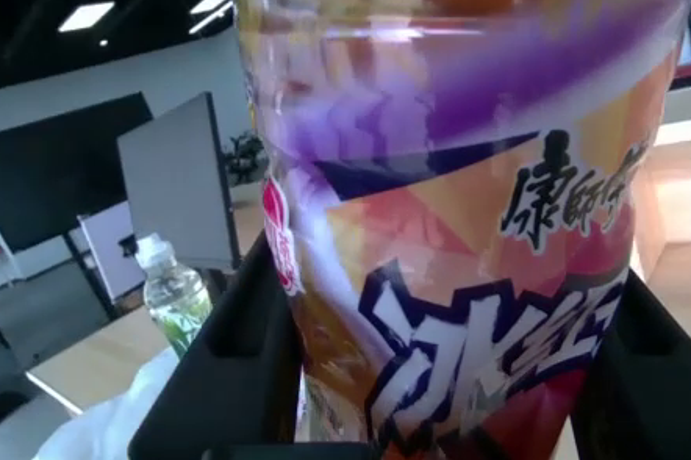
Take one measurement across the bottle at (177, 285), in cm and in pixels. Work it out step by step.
Actual size ≈ 6.5 cm
Edge pixels: (146, 306), (195, 273)
Apparent size = sqrt((195 - 146)^2 + (306 - 273)^2) = 59 px
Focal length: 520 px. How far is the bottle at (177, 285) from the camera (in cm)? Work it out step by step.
Distance = focal length * actual size / apparent size = 520 * 6.5 / 59 = 57.3 cm
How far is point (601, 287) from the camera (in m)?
0.075
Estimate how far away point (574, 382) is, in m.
0.084
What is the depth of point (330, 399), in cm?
8.8
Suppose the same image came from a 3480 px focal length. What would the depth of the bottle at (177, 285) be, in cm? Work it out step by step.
Distance = focal length * actual size / apparent size = 3480 * 6.5 / 59 = 383.4 cm
